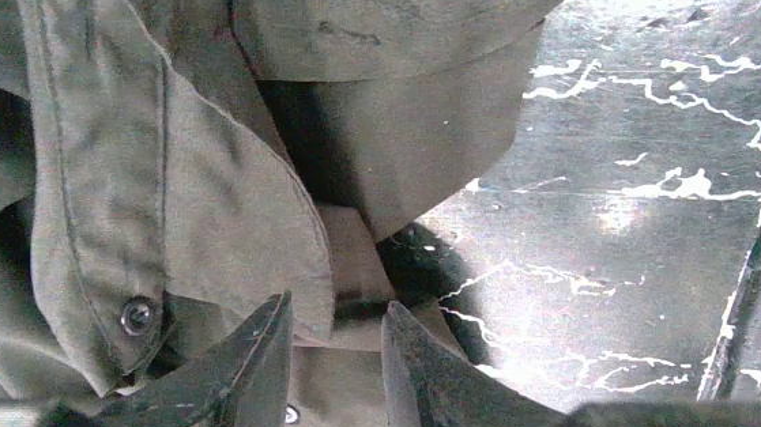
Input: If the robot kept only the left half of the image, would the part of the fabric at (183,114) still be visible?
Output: yes
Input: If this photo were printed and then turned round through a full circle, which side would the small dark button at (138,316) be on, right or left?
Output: left
